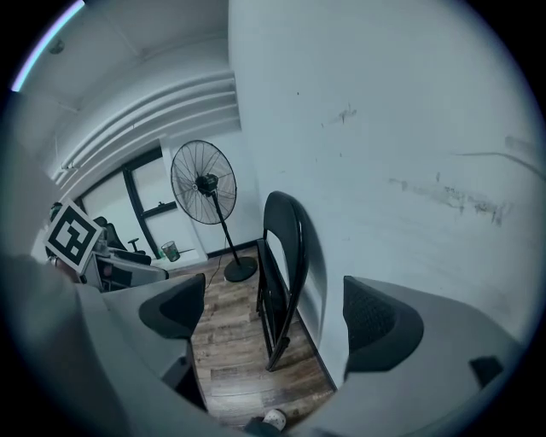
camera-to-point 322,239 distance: 26 centimetres
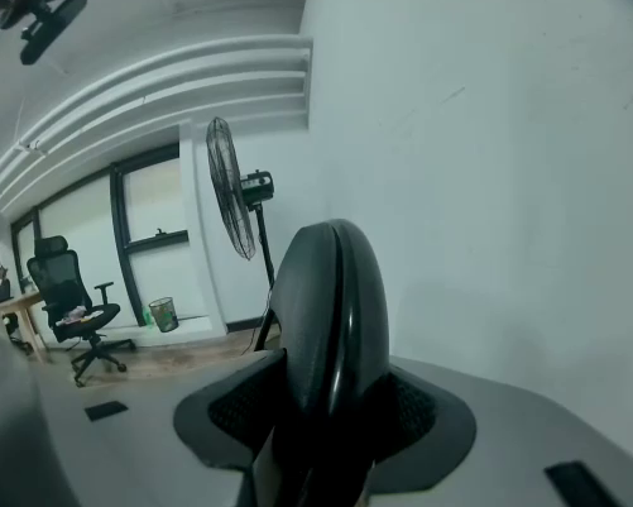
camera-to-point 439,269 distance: 39 centimetres
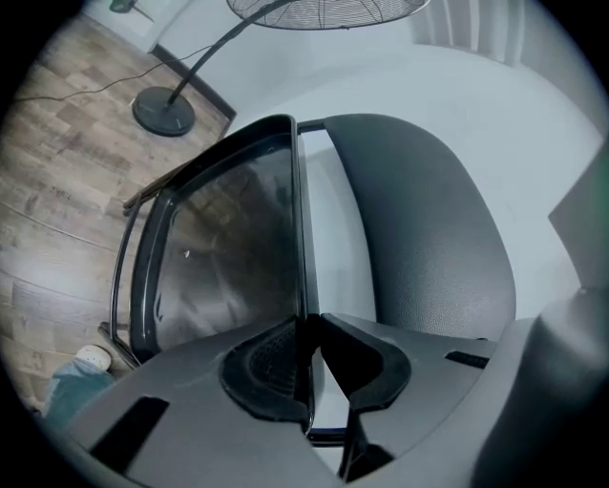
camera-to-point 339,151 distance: 19 centimetres
